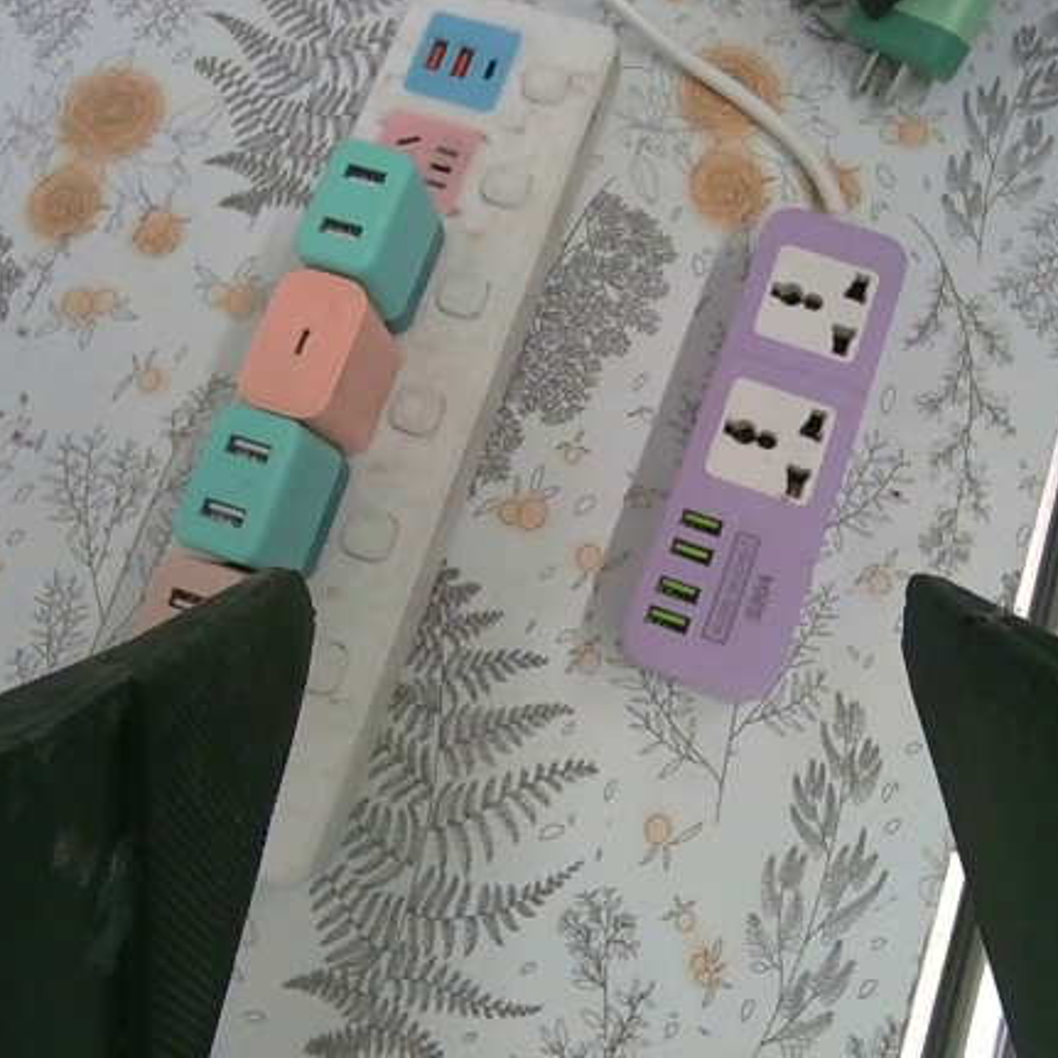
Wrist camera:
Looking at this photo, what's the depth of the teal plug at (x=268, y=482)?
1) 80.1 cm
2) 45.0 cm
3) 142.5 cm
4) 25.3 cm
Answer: 4
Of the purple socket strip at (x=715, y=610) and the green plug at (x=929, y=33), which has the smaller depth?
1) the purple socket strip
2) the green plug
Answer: 1
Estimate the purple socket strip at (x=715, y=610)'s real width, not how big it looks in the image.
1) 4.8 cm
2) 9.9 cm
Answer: 1
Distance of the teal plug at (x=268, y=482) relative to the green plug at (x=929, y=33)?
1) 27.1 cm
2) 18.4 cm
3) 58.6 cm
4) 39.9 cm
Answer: 1
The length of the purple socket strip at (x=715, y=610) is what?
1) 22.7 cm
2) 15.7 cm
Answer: 2
